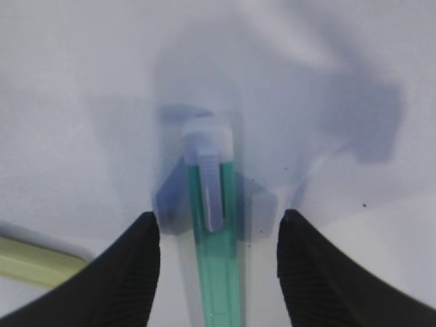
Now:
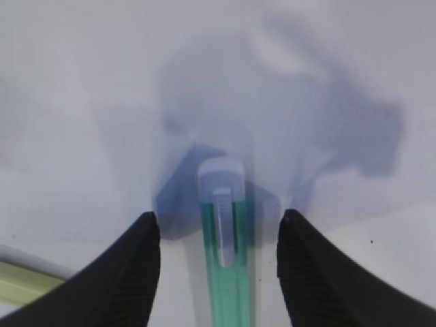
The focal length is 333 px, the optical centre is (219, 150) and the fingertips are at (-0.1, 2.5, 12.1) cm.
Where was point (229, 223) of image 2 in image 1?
[217, 186]
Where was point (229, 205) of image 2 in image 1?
[217, 167]
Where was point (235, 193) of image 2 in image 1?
[222, 154]
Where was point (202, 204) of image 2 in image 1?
[188, 168]
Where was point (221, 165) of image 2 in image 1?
[207, 124]
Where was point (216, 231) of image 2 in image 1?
[203, 197]
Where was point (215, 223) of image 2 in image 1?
[202, 188]
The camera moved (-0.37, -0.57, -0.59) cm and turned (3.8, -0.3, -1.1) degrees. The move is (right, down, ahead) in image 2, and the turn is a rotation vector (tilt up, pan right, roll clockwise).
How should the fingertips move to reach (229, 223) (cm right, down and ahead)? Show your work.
Match in image 1: (217, 186)
Lens distortion: small, but the parallax is too slight for a reliable depth
Estimated depth ~ 10.9 cm
Right of the camera = (x - centre x) * depth / focal length = (229 - 219) * 10.9 / 333 = 0.3 cm
Down from the camera = (y - centre y) * depth / focal length = (223 - 150) * 10.9 / 333 = 2.4 cm
From the fingertips = (right, down, depth) - fingertips = (0.3, 2.4, 10.9) - (-0.1, 2.5, 12.1) = (0.4, -0.1, -1.2) cm
Would closing now pinch that exact spot? yes
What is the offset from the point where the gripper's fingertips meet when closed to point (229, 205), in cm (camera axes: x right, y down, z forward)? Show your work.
Match in image 1: (217, 167)
Lens distortion: small
With the camera's turn undone = (217, 167) rotated by (-3.8, 0.3, 1.1) degrees = (218, 189)
Disparity in y = 189 - 205 = -16 px
Pixels from centre = 189 - 150 = 39 px
Depth = (focal length * move down - pixels from centre * move ahead) / disparity = (333 * (-0.57) - 39 * (-0.59)) / (-16) = (-189.81 - (-23.01)) / (-16) = -166.8 / (-16) = 10.4 cm
Right of the camera = (x - centre x) * depth / focal length = (229 - 219) * 10.4 / 333 = 0.3 cm
Down from the camera = (y - centre y) * depth / focal length = (205 - 150) * 10.4 / 333 = 1.7 cm
From the fingertips = (right, down, depth) - fingertips = (0.3, 1.7, 10.4) - (-0.1, 2.5, 12.1) = (0.4, -0.8, -1.7) cm
Would closing now pinch that exact spot? maybe
